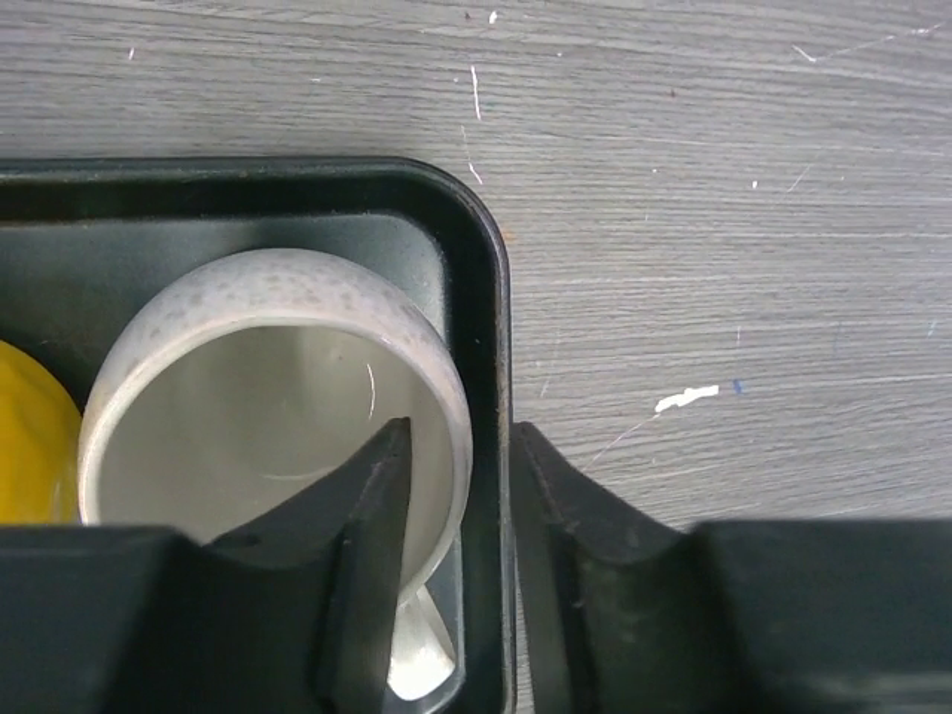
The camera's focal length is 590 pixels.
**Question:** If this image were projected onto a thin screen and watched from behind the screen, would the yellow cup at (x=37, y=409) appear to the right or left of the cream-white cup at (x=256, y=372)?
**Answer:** Right.

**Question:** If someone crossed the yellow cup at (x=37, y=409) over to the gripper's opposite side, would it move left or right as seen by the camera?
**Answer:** Right.

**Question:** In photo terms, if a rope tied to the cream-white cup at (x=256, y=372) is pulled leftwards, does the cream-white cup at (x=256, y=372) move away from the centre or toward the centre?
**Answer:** Away from the centre.

